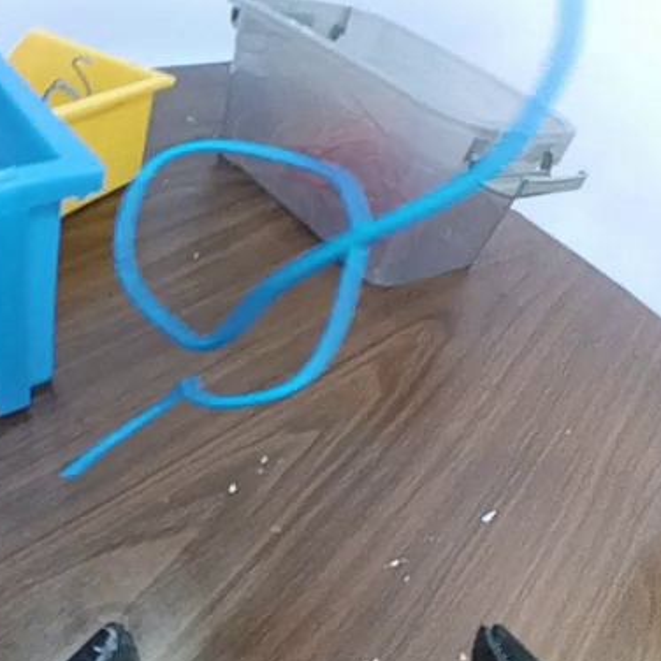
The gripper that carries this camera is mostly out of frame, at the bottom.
| wrist frame vert delta from the gripper axis to the grey container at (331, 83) | Up by 10 cm |
| pre-approach gripper alignment for the smaller yellow bin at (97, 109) | Left by 12 cm, up by 9 cm |
| end effector to the grey container axial | 31 cm |
| measured depth of the smaller yellow bin | 30 cm |
| the grey container lateral side vs the fingertips | Right |
